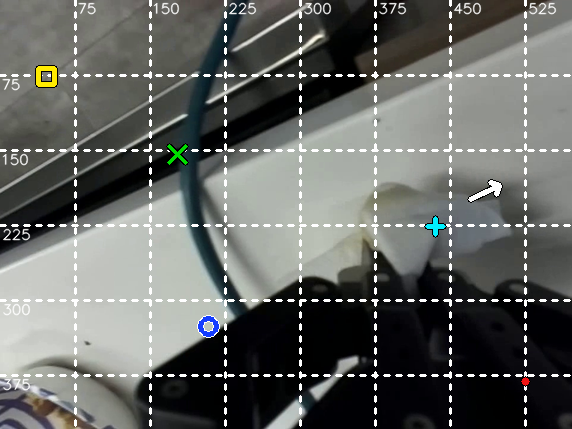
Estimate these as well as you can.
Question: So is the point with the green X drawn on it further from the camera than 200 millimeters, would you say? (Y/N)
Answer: Y

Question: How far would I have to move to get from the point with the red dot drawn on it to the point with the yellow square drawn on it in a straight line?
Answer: Approximately 1555 millimeters

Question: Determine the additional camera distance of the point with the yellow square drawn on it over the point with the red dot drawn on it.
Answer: Approximately 1281 millimeters

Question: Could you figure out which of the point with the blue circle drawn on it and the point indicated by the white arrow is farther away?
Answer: The point with the blue circle drawn on it

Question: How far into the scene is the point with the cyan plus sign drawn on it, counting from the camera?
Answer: Approximately 158 millimeters

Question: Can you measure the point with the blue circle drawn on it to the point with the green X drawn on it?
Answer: Approximately 113 millimeters

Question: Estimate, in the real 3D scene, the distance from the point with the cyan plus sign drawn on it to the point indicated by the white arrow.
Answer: Approximately 38 millimeters

